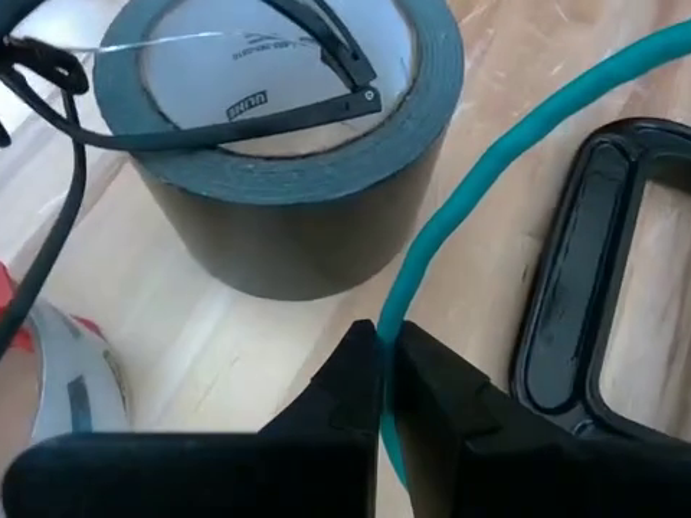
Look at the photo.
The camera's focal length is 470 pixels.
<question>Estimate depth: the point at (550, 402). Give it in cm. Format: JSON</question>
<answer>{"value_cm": 15.5}</answer>
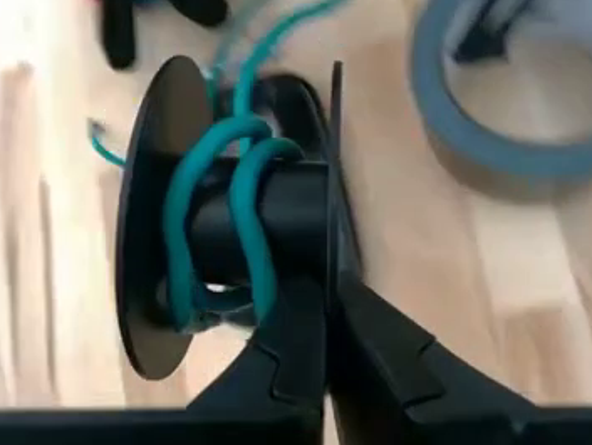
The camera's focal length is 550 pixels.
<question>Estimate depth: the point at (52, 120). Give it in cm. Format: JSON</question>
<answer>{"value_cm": 38.1}</answer>
